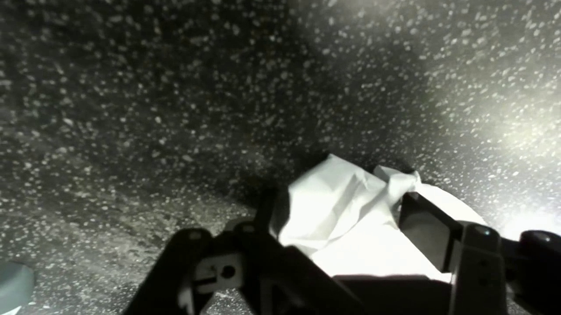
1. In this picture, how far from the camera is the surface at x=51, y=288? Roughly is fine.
approx. 20 centimetres
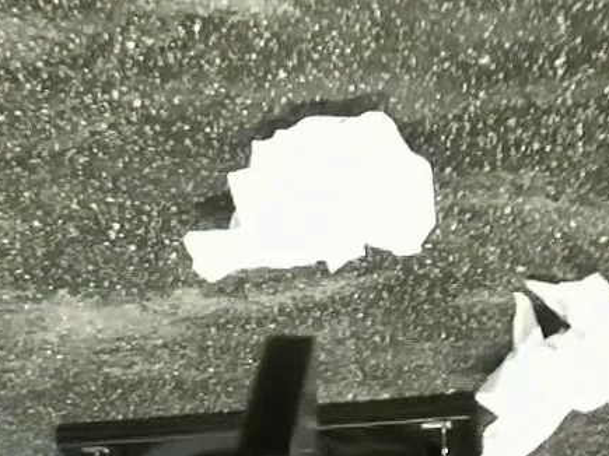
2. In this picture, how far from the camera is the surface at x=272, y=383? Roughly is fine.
approx. 14 centimetres
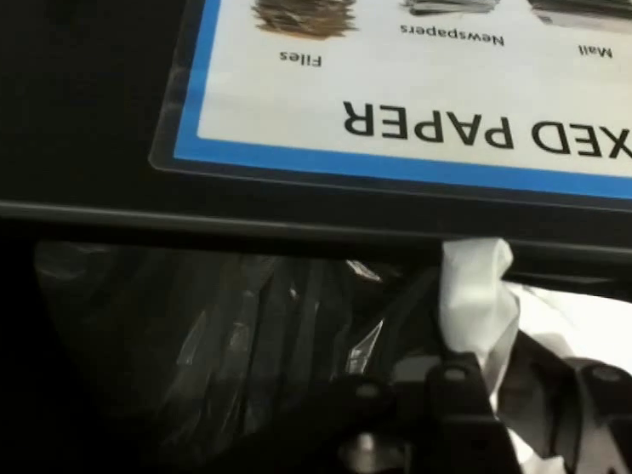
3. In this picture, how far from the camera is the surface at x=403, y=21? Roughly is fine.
approx. 28 centimetres
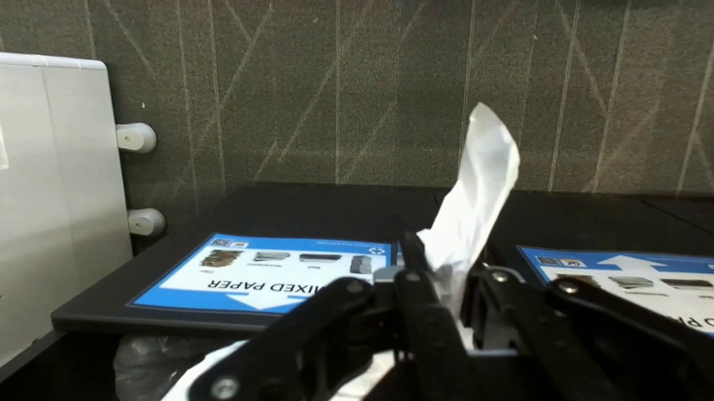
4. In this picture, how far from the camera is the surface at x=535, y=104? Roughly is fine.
approx. 98 centimetres
